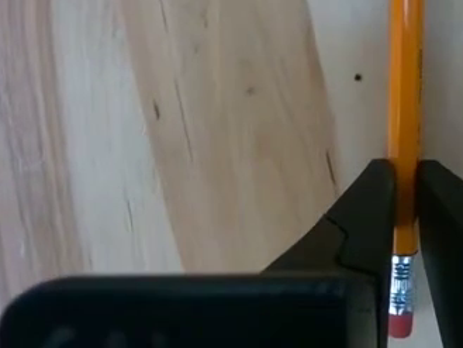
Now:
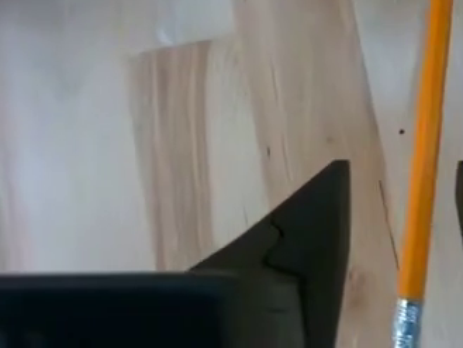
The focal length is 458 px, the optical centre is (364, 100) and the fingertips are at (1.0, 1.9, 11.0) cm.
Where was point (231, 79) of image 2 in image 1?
[92, 2]
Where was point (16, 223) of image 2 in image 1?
out of view
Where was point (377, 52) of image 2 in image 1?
out of view
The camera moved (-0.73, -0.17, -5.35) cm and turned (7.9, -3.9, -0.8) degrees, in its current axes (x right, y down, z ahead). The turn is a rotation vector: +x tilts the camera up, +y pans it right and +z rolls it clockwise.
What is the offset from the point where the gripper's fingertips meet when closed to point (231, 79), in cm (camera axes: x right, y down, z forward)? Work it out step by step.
Match in image 1: (92, 2)
Lens distortion: small
Without the rotation = (92, 2) rotated by (-7.9, 3.9, 0.8) degrees = (138, 66)
Disparity in x = 138 − 231 = -93 px
Pixels from centre = 138 − 364 = -226 px
Depth = (focal length × move right − pixels from centre × move ahead) / disparity = (458 × (-0.73) − (-226) × (-5.35)) / (-93) = (-334.34 − 1209.1) / (-93) = -1543.44 / (-93) = 16.6 cm
Right of the camera = (x − centre x) × depth / focal length = (231 − 364) × 16.6 / 458 = -4.8 cm
Down from the camera = (y − centre y) × depth / focal length = (79 − 100) × 16.6 / 458 = -0.8 cm
From the fingertips = (right, down, depth) − fingertips = (-4.8, -0.8, 16.6) − (1.0, 1.9, 11.0) = (-5.8, -2.7, 5.6) cm
Would the fingertips close on that exact spot? no
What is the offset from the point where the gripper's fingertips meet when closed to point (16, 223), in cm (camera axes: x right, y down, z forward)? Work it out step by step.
Match in image 1: out of view, so can't triangulate
Depth by eye ≈ 16.1 cm
Right of the camera ≈ -12.4 cm
Down from the camera ≈ 4.4 cm
From the fingertips = (right, down, depth) − fingertips = (-12.4, 4.4, 16.1) − (1.0, 1.9, 11.0) = (-13.4, 2.5, 5.1) cm
Would the fingertips close on that exact spot? no
